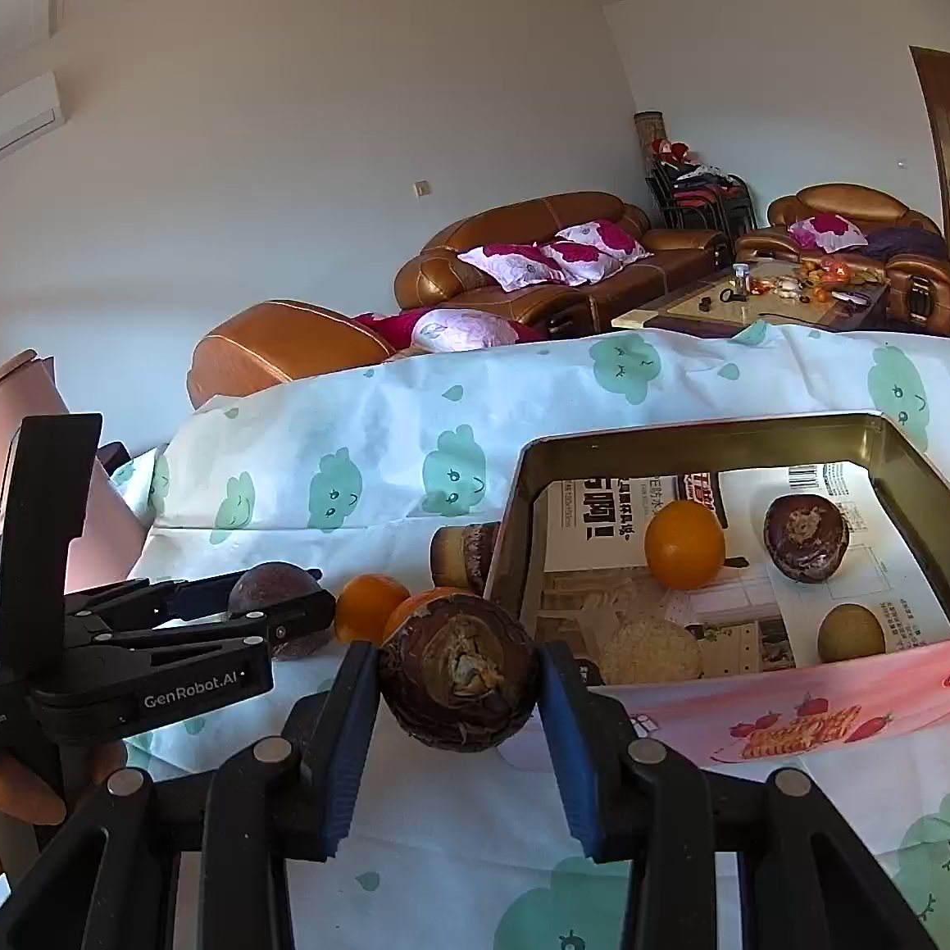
**Question:** Imagine someone sliding the pink tin box located at (801, 709) over to the dark brown wrinkled fruit located at (459, 671). Right or left, in the image?
**Answer:** left

**Question:** Would a 20 millimetres gap between the fingers be wide enough for the dark brown wrinkled fruit located at (459, 671)? (yes/no)
**Answer:** no

